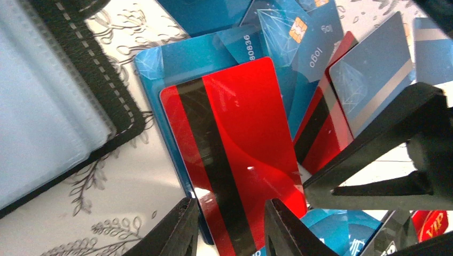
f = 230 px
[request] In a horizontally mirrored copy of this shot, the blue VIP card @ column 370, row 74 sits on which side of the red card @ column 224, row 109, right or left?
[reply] left
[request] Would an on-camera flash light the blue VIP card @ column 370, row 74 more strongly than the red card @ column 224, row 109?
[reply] no
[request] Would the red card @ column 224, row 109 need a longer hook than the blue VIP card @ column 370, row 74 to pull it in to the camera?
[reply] no
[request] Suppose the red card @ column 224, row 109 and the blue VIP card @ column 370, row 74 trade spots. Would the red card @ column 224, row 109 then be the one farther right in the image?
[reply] yes
